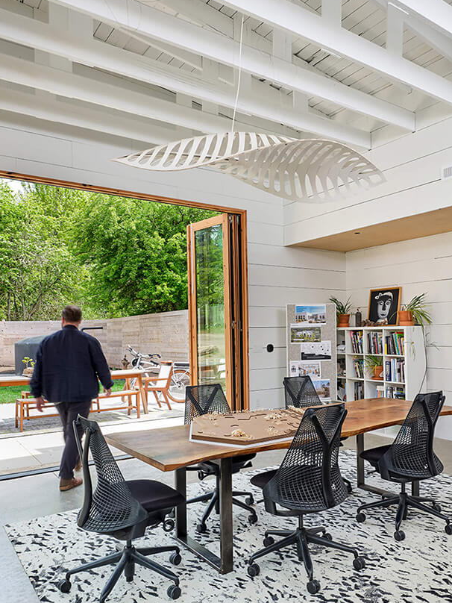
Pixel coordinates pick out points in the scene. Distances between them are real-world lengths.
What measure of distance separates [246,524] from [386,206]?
3.51 metres

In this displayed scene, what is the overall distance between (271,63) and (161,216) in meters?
9.82

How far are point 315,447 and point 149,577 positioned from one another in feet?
3.87

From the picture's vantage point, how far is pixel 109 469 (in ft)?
7.97

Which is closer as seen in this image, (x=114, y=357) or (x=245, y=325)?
(x=245, y=325)

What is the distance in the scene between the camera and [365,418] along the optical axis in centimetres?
371

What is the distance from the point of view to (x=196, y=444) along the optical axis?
9.66ft

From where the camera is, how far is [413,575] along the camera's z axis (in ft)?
8.88

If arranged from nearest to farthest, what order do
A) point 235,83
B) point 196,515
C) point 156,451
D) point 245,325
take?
point 156,451 → point 196,515 → point 235,83 → point 245,325

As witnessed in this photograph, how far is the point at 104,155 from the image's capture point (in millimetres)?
5303

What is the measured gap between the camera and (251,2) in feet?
9.69

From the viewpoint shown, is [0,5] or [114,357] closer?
[0,5]

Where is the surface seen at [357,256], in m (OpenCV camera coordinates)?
(1.89, -0.65, 7.18)

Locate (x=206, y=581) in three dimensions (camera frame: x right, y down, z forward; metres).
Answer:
(-0.11, 1.52, 2.69)

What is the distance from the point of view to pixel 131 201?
42.8ft

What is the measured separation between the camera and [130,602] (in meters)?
2.50

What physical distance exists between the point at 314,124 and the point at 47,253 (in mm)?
8438

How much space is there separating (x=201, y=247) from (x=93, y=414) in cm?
350

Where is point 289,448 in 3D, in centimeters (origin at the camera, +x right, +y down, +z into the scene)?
(34, 79, 266)

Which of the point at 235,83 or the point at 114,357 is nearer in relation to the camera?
the point at 235,83

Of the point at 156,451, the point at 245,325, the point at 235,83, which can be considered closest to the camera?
the point at 156,451

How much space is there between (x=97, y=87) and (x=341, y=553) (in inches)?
153

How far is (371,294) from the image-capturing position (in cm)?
689
